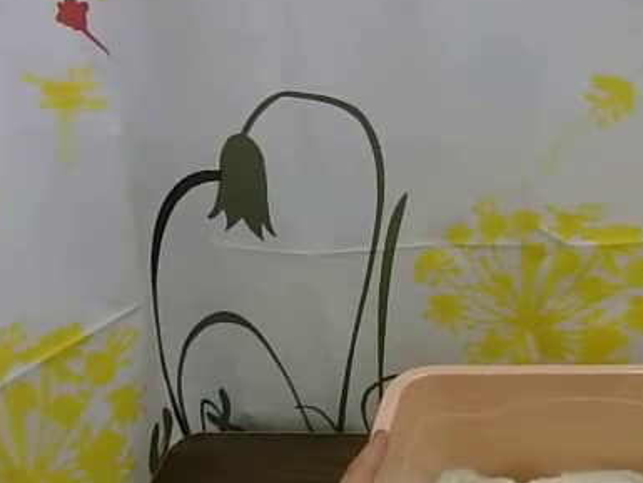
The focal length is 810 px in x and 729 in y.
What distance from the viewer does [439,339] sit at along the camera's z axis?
0.80 metres

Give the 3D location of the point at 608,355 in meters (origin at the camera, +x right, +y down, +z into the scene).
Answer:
(0.283, 0.124, 0.769)

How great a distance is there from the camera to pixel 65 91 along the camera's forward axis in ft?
2.16

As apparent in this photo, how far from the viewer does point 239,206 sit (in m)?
0.78

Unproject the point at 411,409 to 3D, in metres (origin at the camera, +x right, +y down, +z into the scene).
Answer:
(0.070, 0.148, 0.637)

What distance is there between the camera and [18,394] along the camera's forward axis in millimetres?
689

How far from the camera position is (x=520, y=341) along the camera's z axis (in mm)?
779

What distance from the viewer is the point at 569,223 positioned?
71.0 centimetres

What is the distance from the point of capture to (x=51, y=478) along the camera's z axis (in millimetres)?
717

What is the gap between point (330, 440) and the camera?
88.9 centimetres

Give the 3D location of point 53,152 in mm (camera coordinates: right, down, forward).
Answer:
(-194, -71, 664)

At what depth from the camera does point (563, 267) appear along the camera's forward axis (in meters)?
0.73
